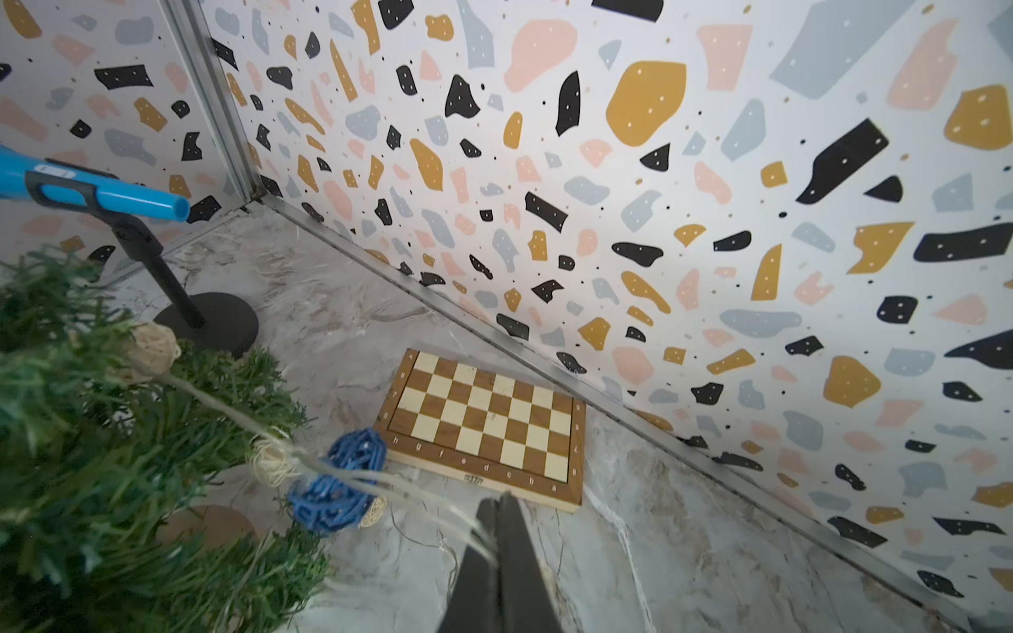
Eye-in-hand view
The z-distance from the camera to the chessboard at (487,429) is 410 millimeters.
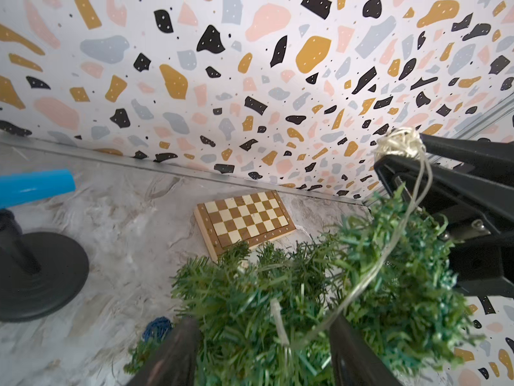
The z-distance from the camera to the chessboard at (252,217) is 518 millimeters.
